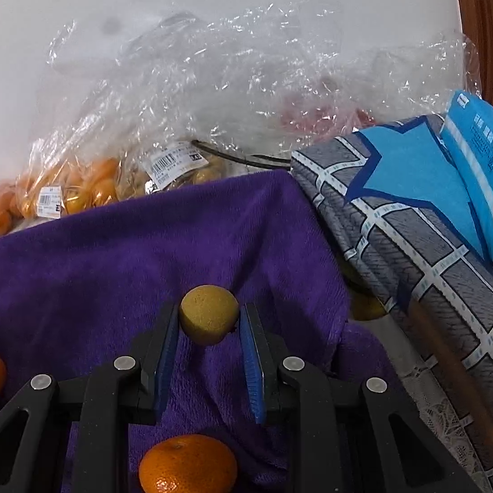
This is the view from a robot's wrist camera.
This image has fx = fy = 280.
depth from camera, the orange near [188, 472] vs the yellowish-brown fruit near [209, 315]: closer
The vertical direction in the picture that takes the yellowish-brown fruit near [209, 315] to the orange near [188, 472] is down.
